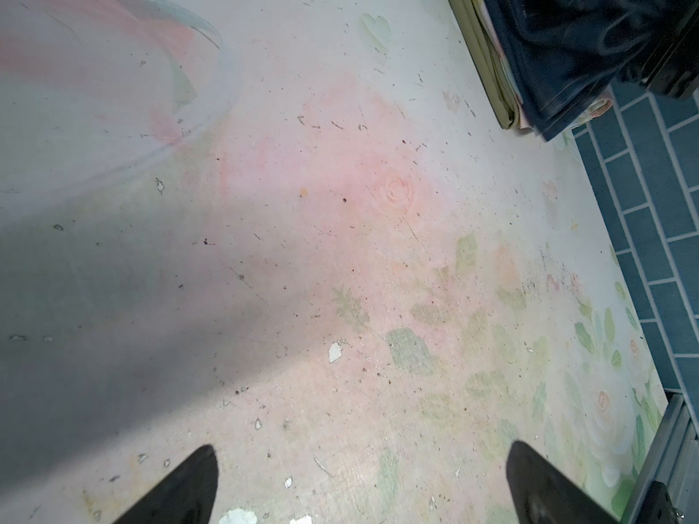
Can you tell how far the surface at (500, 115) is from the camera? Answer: 37.9cm
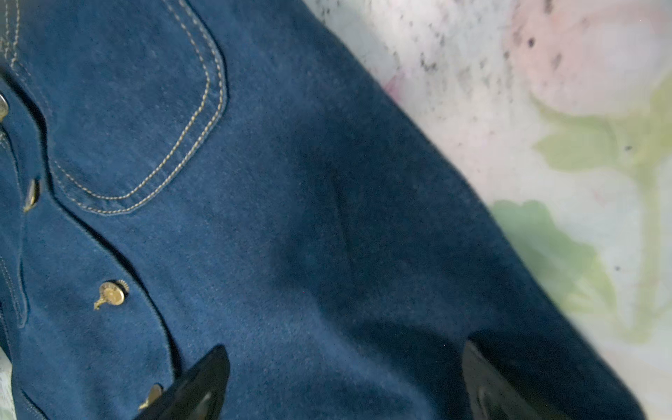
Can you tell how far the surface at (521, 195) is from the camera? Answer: 8.2cm
